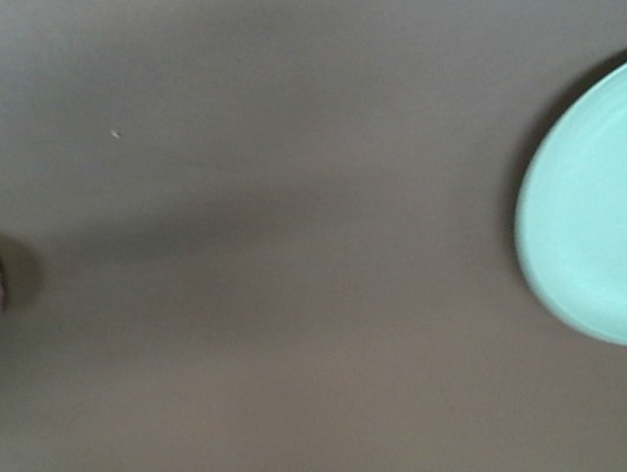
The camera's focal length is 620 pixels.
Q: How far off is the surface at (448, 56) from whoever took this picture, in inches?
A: Roughly 15.8 in from the viewpoint.
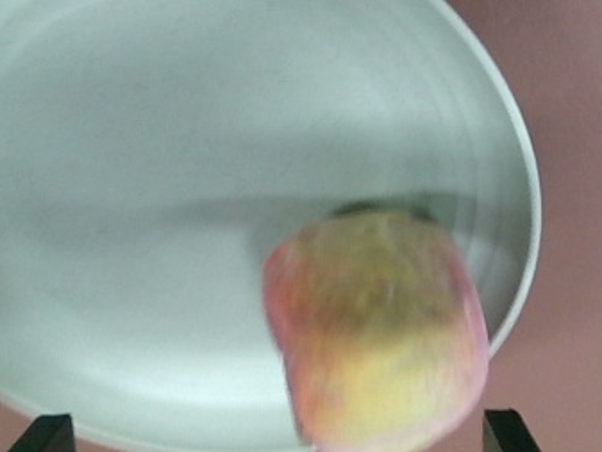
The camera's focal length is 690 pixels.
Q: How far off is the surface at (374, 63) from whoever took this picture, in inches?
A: Roughly 7.9 in from the viewpoint.
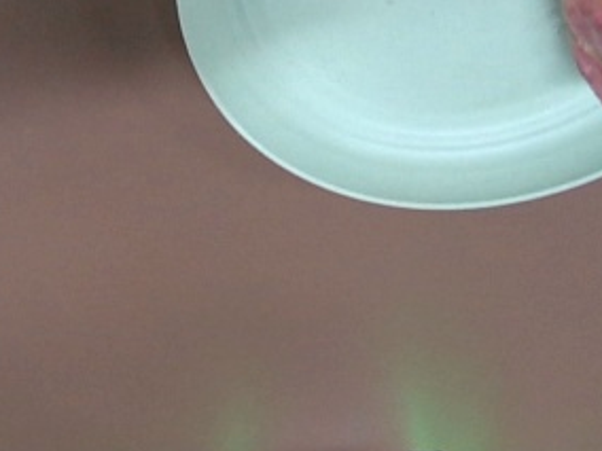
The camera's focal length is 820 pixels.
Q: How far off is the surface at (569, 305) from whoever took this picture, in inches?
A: Roughly 18.6 in from the viewpoint.
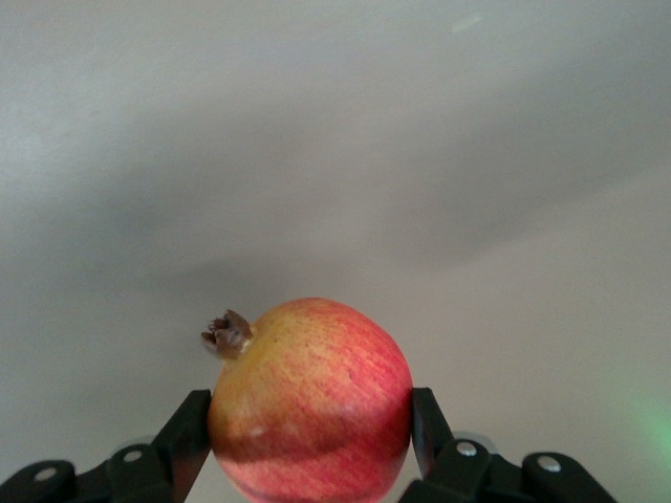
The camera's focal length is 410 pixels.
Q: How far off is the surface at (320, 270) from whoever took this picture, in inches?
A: Roughly 11.9 in from the viewpoint.
